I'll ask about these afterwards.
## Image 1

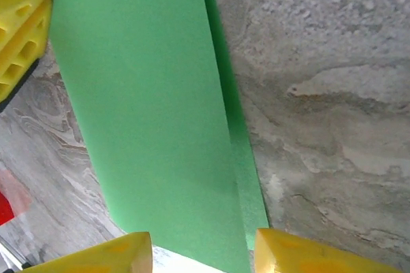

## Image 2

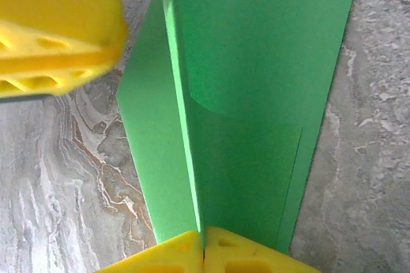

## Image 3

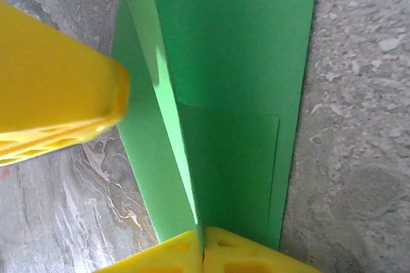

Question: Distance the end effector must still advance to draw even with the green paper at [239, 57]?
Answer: 0.023m.

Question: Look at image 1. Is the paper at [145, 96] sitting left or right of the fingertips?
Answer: Left.

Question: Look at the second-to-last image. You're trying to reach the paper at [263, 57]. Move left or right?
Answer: Right.

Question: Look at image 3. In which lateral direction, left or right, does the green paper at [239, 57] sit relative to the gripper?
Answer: Right.

